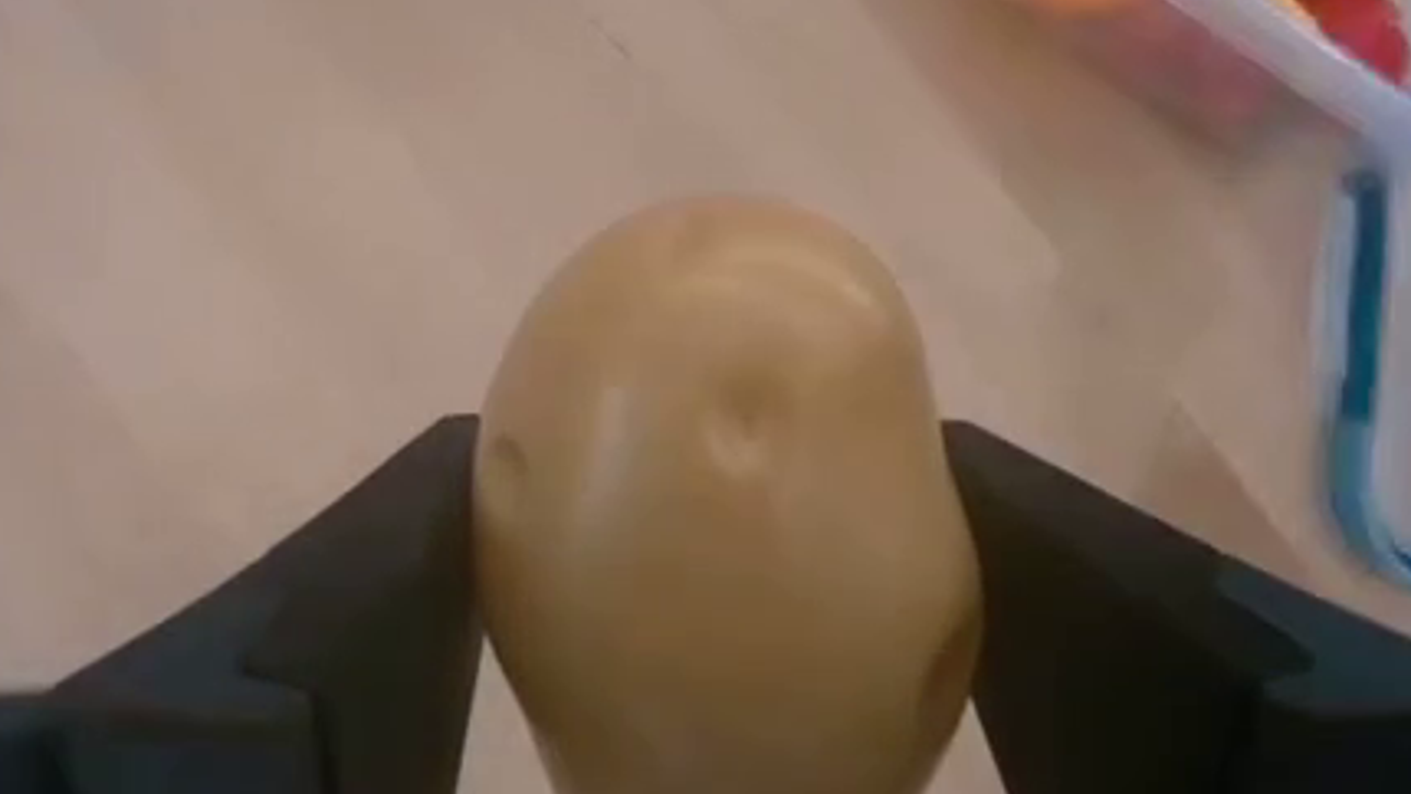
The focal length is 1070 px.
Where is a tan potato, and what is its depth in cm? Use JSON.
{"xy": [733, 592], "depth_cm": 7.8}
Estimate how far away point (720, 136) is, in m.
0.302
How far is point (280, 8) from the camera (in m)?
0.280
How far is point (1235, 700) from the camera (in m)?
0.062
